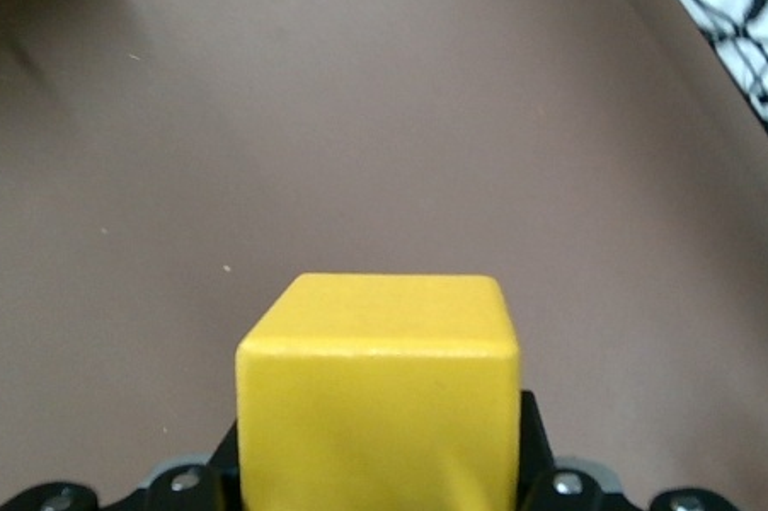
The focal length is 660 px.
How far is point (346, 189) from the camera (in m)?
0.59
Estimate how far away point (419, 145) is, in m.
0.60
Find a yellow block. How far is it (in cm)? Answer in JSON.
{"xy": [378, 380], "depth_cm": 11.7}
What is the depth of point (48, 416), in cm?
57.2
